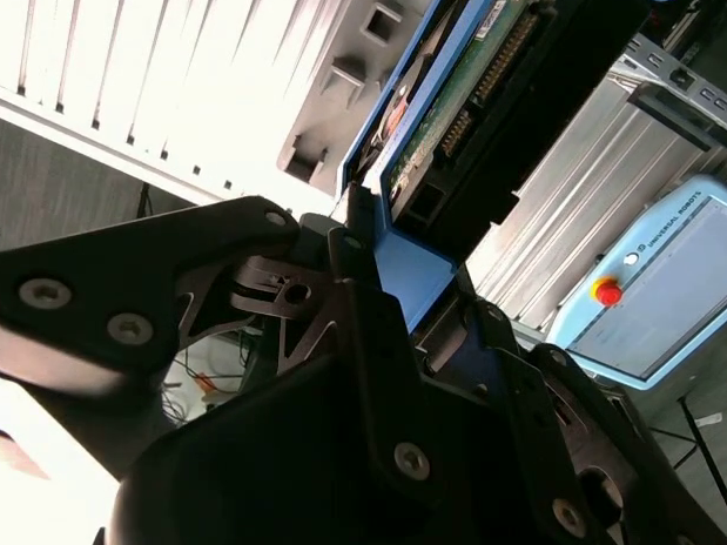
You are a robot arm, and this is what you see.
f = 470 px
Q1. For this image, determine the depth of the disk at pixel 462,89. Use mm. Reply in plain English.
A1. Estimated at 128 millimeters.

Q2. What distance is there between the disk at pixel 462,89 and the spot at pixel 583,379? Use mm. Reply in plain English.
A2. 84 millimeters

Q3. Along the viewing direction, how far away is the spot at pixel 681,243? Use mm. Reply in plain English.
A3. Roughly 564 millimeters from the viewpoint.

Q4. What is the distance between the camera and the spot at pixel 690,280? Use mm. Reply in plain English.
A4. It's roughly 597 millimeters from the lens.

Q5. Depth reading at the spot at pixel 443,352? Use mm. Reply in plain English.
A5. 129 millimeters.

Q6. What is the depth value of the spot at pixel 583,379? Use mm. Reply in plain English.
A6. Roughly 117 millimeters.

